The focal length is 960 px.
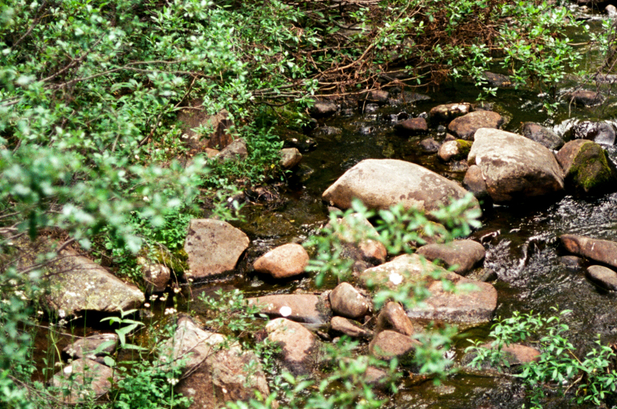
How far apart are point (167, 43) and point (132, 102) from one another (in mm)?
564

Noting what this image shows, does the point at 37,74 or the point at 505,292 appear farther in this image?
the point at 505,292

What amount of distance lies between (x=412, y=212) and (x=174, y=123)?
14.7ft

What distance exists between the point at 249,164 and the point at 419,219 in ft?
20.0

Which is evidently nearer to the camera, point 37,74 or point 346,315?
point 37,74

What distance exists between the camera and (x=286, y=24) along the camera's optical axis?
9623 mm

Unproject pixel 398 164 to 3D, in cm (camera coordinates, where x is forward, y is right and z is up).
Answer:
(937, 88, 40)

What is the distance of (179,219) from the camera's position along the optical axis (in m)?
7.08

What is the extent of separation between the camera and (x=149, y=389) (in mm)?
5991

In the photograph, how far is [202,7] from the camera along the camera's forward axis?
18.1 ft

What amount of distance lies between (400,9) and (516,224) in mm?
2695

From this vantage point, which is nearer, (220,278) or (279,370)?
(279,370)

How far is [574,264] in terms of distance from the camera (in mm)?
8327

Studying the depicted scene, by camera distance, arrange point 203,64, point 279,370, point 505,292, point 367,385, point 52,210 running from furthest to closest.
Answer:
point 505,292, point 279,370, point 203,64, point 52,210, point 367,385

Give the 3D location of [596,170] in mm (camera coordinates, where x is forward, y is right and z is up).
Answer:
(9493, 2928, 350)

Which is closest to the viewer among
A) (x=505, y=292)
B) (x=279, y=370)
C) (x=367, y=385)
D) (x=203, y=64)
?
(x=367, y=385)

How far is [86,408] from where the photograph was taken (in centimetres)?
569

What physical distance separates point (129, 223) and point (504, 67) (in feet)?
26.4

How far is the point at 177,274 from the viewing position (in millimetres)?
7920

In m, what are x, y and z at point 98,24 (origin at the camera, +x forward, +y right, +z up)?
(5.42, -1.11, 0.97)

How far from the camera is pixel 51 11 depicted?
5.05 metres

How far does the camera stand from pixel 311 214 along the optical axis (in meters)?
9.35

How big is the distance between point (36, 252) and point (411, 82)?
25.4 ft
